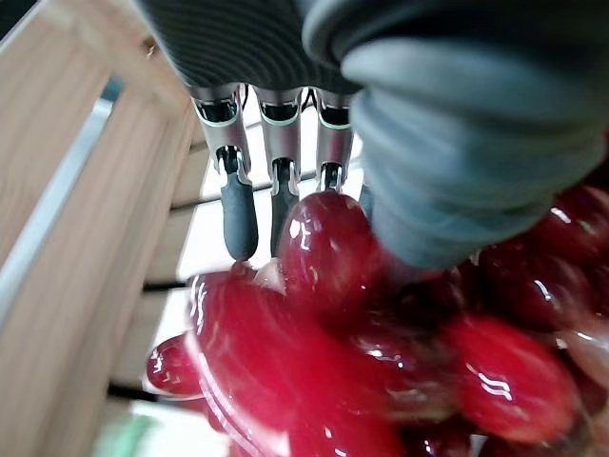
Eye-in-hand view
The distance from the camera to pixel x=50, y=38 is 8.5 inches.
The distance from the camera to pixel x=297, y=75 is 3.3 inches.
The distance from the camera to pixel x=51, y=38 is 8.6 inches.
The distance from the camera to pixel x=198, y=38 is 2.7 inches.
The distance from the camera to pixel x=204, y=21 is 2.5 inches.
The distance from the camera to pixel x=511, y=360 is 2.9 inches.
